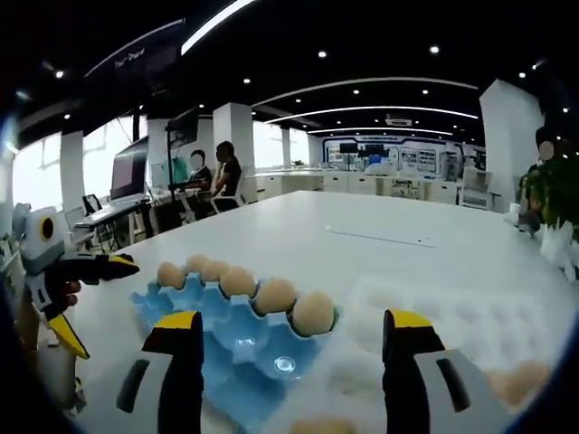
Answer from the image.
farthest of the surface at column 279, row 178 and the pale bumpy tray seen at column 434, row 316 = The surface at column 279, row 178.
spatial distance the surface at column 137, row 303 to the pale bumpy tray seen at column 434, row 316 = 35 cm.
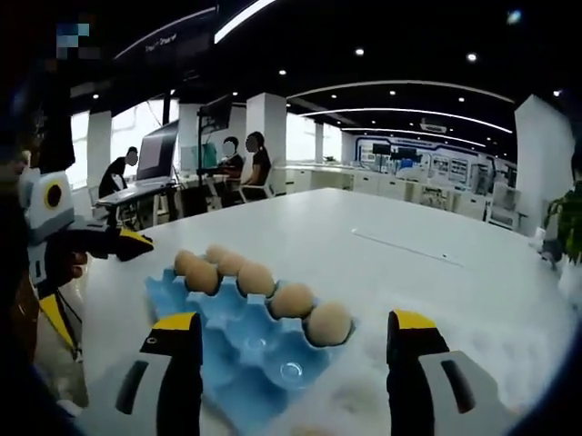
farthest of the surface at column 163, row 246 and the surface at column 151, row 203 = The surface at column 151, row 203.
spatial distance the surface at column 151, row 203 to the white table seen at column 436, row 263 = 232 cm.
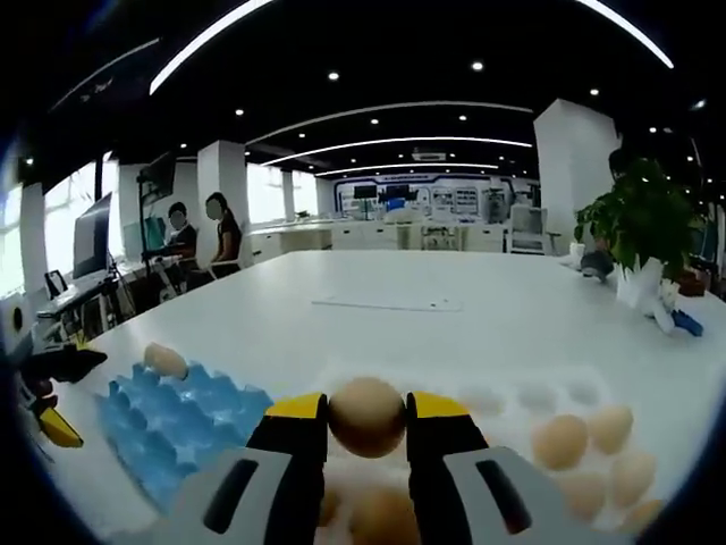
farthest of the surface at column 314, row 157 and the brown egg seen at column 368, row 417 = The surface at column 314, row 157.
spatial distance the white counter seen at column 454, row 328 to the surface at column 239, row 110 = 379 cm.
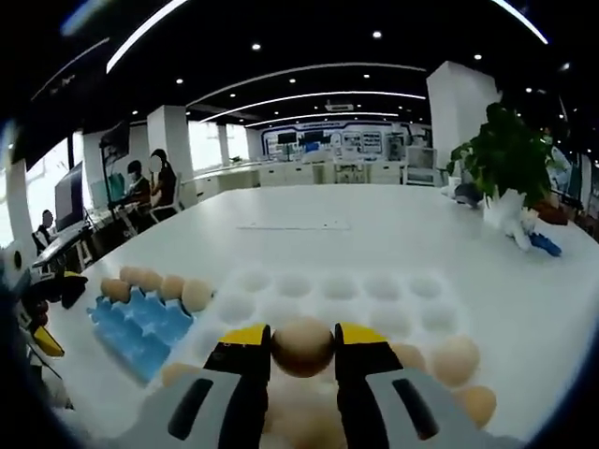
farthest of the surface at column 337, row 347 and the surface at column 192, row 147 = The surface at column 192, row 147.
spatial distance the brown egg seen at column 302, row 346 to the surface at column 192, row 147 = 605 cm.
